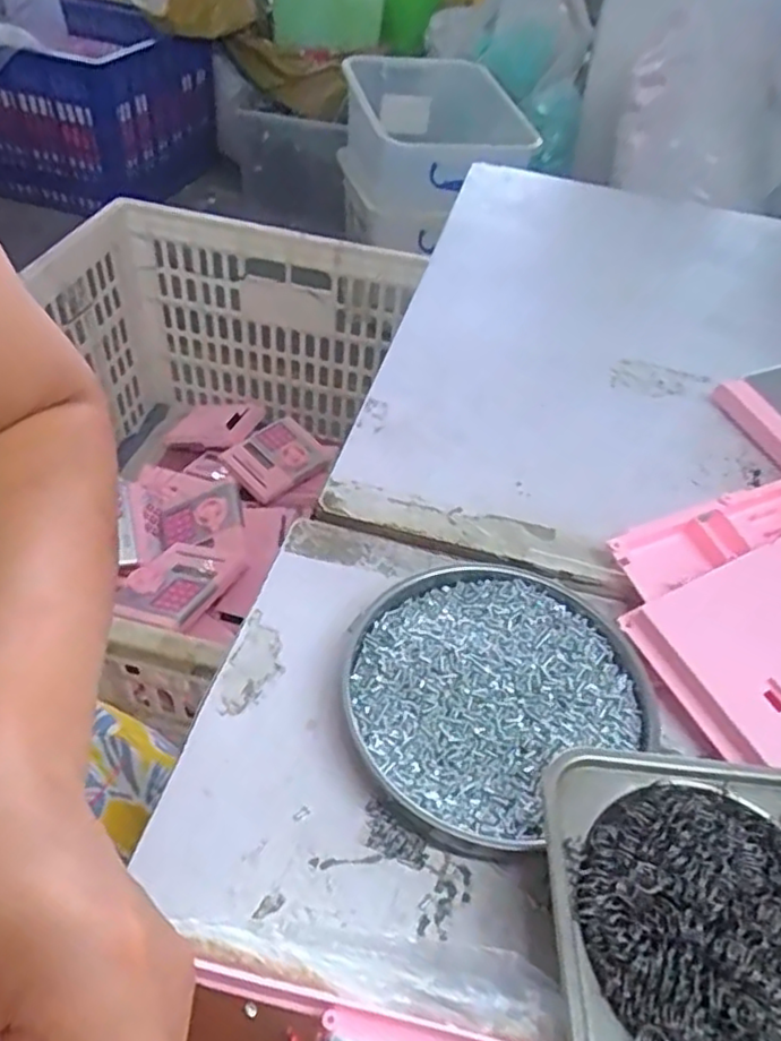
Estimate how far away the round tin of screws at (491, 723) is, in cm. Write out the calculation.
Opposite edges: (342, 705), (657, 705)
Physical size ≈ 14.3 cm
Apparent size = 657 − 342 = 315 px
Focal length ≈ 720 px
Depth = focal length × physical size ÷ apparent size = 720 × 14.3 ÷ 315 = 32.7 cm
